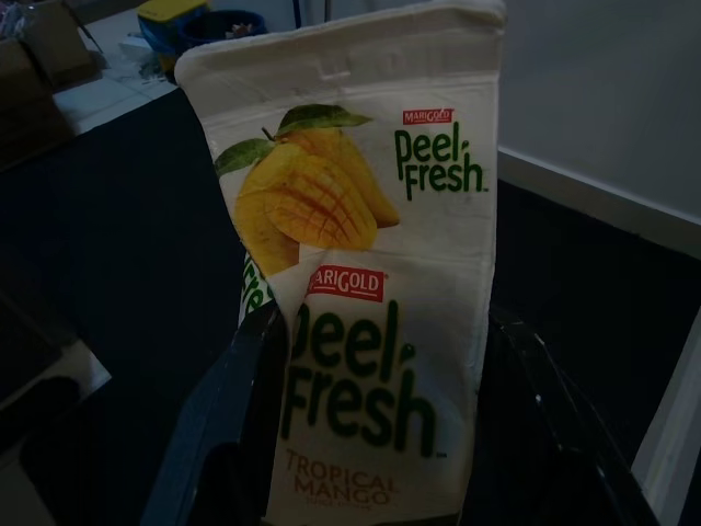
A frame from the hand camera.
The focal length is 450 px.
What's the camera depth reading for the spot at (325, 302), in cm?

That's 9.4 cm.

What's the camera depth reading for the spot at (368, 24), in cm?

That's 8.4 cm.

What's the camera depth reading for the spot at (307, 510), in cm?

That's 9.2 cm.

